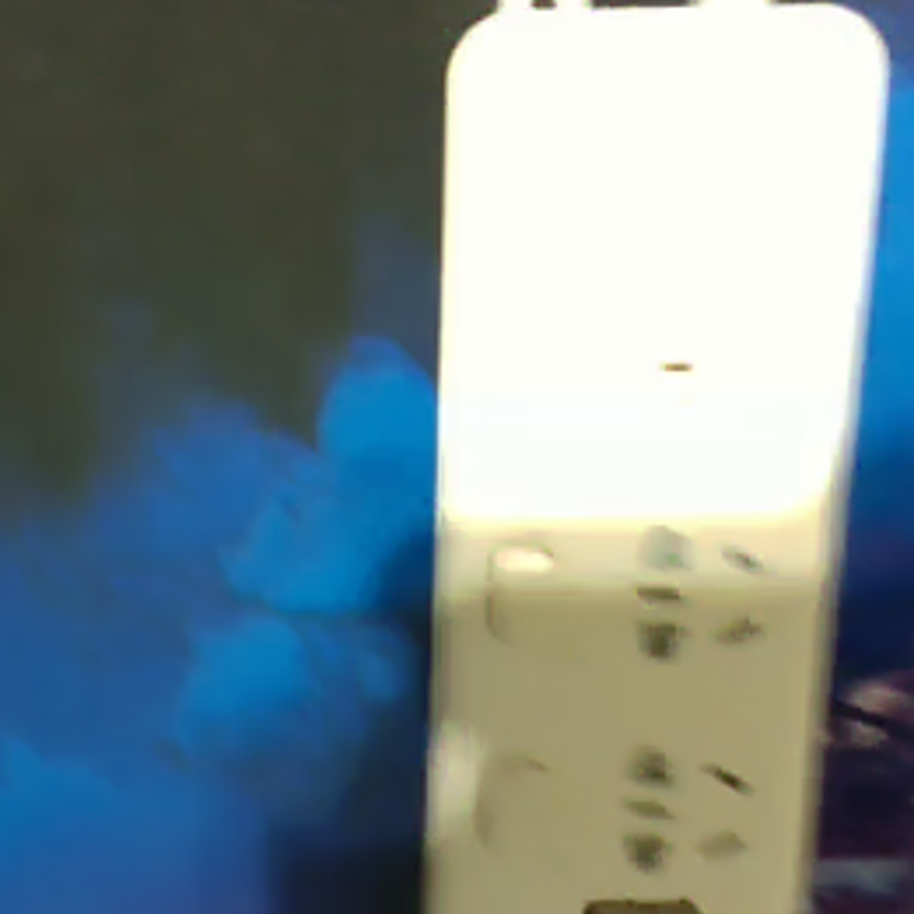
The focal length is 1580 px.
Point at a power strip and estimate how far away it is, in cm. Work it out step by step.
Location: (663, 127)
Edge pixels: (440, 483), (843, 499)
Apparent span = √((843 - 440)² + (499 - 483)²) = 403 px
Actual span ≈ 7.3 cm
Depth = focal length · actual span / apparent span = 1580 · 7.3 / 403 = 28.6 cm
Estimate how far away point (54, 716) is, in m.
0.33
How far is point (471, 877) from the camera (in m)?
0.30
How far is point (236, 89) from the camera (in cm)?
30.2
